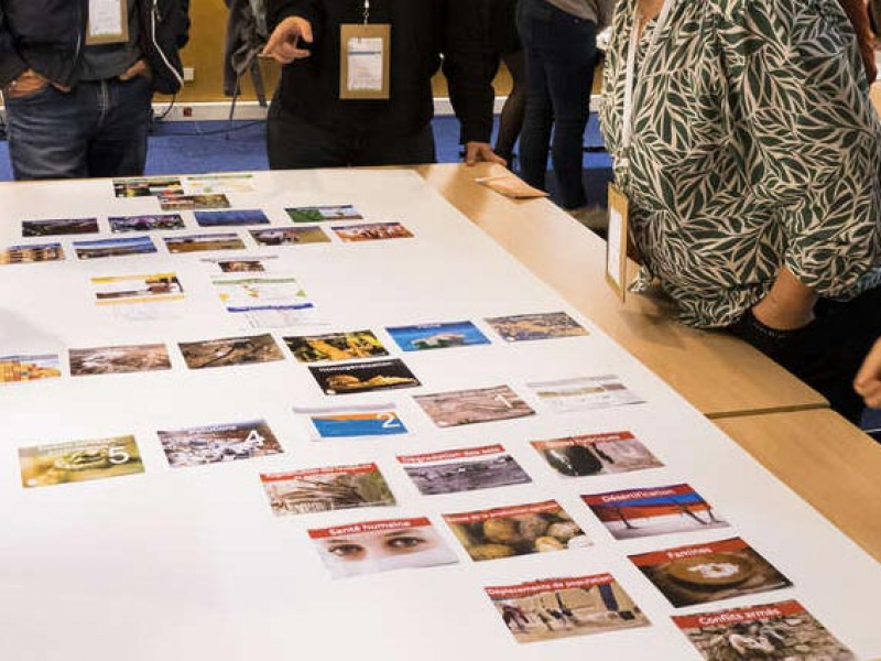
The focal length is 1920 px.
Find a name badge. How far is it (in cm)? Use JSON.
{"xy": [365, 62], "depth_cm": 371.4}
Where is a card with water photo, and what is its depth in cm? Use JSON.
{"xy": [437, 336], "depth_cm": 292.8}
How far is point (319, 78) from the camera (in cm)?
375.5
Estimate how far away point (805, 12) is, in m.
2.686
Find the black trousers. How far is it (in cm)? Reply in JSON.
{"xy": [339, 145], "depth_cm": 385.8}
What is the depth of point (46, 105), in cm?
397.4
